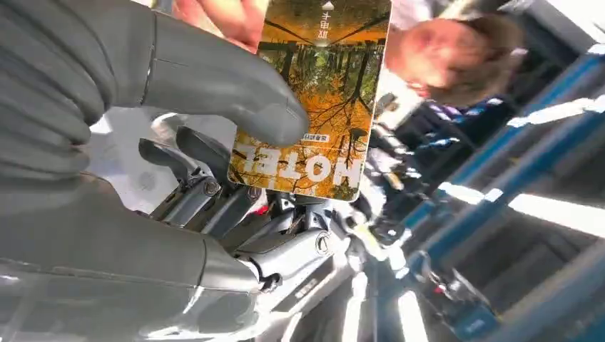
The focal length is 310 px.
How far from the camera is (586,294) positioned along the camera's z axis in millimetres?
1844

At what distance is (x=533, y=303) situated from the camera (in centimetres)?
188.7

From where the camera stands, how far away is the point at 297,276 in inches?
4.67
